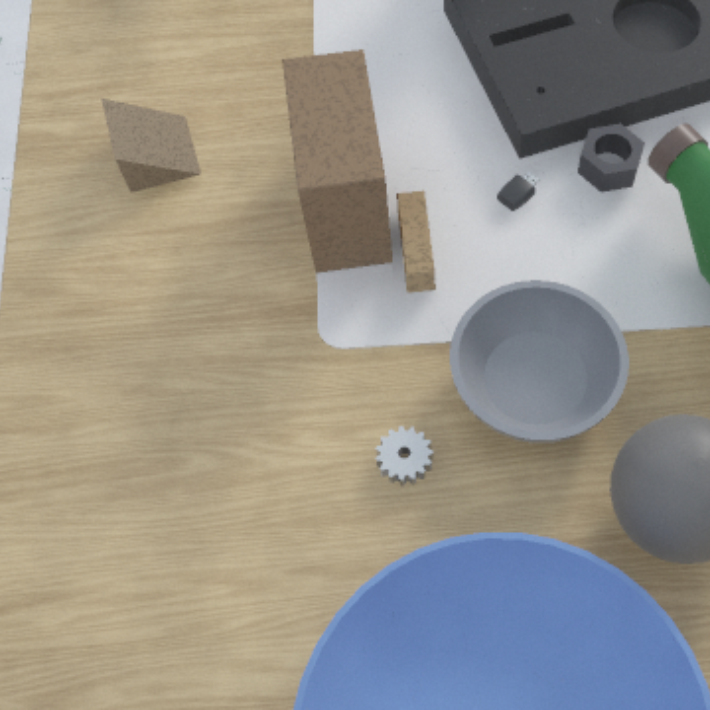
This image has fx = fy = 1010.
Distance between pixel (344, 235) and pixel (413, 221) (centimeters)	4.1 centimeters
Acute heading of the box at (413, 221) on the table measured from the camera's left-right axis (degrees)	86°
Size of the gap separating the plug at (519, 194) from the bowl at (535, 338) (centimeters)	6.2 centimeters
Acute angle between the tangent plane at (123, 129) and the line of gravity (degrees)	53°
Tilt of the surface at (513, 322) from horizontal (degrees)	47°
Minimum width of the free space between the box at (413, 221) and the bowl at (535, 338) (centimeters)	3.1 centimeters
